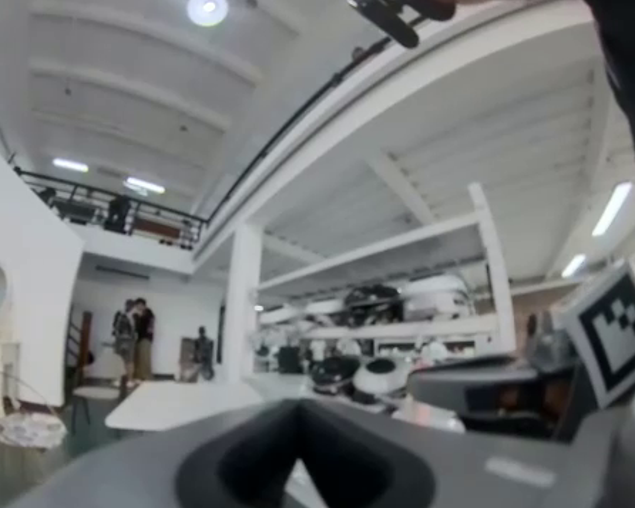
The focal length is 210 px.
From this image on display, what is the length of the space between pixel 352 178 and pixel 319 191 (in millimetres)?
373

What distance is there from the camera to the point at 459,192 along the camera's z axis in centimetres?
213.4

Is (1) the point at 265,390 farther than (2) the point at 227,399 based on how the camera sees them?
Yes

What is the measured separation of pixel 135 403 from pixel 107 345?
4120mm

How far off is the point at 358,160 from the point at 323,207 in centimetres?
102.3

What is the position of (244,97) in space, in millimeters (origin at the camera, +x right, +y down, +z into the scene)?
(-1552, -3642, 4310)

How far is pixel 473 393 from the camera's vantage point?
10.6 cm

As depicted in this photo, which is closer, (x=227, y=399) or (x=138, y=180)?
(x=227, y=399)

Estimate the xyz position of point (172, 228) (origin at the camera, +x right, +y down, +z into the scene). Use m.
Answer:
(-3.086, -0.656, 4.071)

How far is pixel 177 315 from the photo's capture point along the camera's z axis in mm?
4191

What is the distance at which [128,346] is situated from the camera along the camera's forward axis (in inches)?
105.49

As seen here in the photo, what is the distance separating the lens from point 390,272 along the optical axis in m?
1.470

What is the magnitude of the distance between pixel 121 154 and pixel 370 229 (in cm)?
699.3

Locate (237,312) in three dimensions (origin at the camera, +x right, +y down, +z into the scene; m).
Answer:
(-0.772, 0.549, 1.901)

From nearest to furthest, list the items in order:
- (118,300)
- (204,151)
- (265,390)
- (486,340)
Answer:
(265,390) → (118,300) → (486,340) → (204,151)

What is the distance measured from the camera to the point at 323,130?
1.604 metres

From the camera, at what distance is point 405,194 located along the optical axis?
6.512ft

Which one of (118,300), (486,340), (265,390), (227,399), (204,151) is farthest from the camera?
(204,151)

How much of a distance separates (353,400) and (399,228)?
2.471 meters

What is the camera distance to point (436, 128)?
1.438 m

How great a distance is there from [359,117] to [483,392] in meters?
1.592

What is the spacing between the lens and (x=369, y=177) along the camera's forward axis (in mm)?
2114
